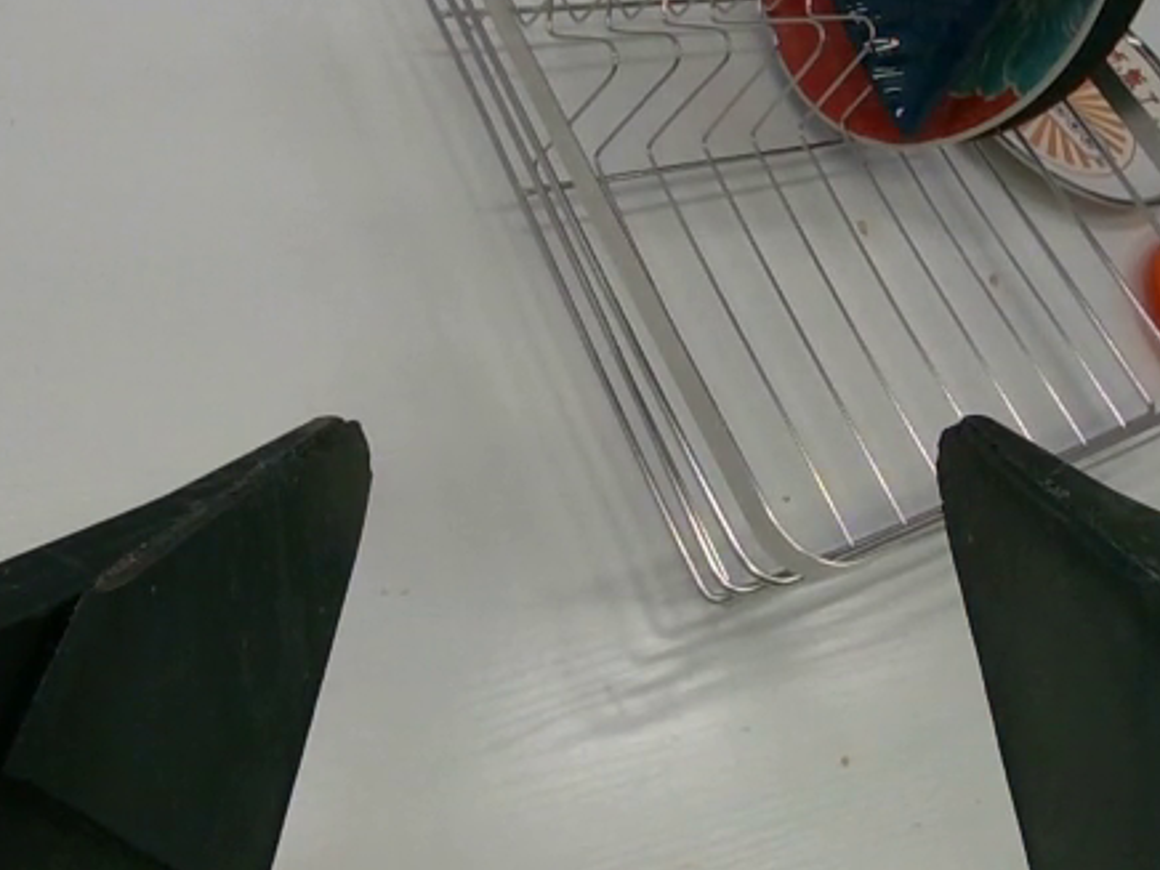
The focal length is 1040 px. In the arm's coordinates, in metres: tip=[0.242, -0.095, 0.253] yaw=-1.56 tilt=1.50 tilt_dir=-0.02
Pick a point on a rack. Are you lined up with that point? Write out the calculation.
Rack: pixel (796, 296)
Going straight down, the gripper lands at: (419, 763)
Offset right in the image ≈ 0.150 m
Offset up in the image ≈ 0.223 m
Image right, in the arm's axes = (cos(yaw), sin(yaw)) = (cos(-1.56), sin(-1.56)) = (0.011, -1.000)
Image up, in the arm's axes = (-sin(yaw), cos(yaw)) = (1.000, 0.011)
Move = offset right × image right + offset up × image up = 0.150 × (0.011, -1.000) + 0.223 × (1.000, 0.011) = (0.225, -0.148) m
Target = tip + move = (0.242, -0.095) + (0.225, -0.148) = (0.467, -0.243) m
Length of the move = √(0.225² + (-0.148)²) = 0.269 m
Lined up (within 0.02 m)? 0.269 ≥ 0.02, so no
